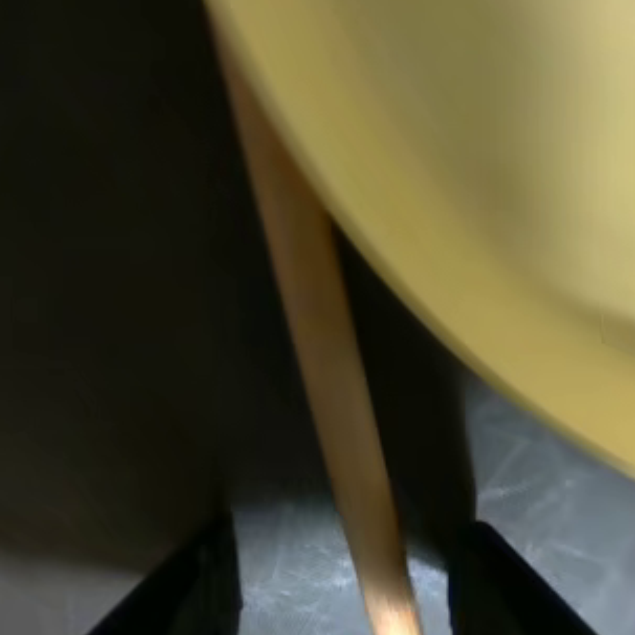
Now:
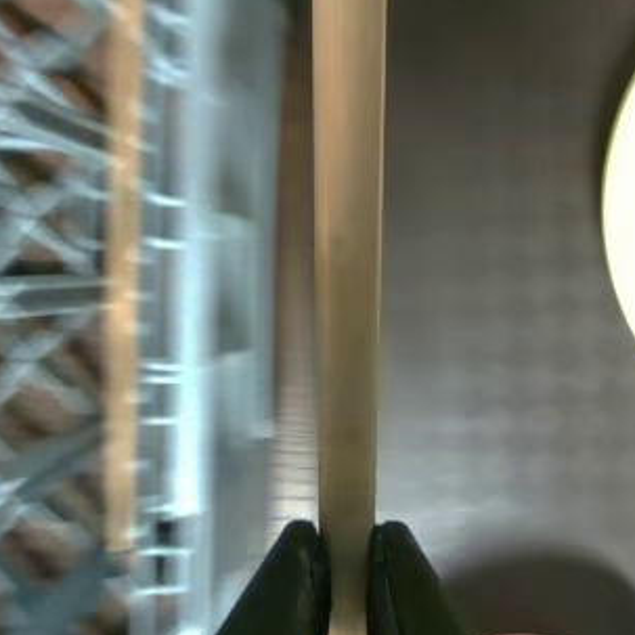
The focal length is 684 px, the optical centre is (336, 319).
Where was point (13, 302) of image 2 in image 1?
out of view
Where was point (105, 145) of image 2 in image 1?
out of view
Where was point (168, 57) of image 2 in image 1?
out of view
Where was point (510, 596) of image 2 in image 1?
out of view
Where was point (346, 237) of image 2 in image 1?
moved
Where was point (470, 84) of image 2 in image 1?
out of view
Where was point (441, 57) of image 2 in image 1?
out of view
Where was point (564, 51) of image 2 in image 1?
out of view
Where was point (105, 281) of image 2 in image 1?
out of view
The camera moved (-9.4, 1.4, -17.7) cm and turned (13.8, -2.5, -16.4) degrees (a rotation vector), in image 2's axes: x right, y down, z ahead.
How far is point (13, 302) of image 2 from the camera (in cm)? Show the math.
Match in image 1: out of view, so can't triangulate
Depth by eye ≈ 26.0 cm
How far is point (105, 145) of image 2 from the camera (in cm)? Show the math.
Match in image 1: out of view, so can't triangulate
Depth by eye ≈ 25.0 cm
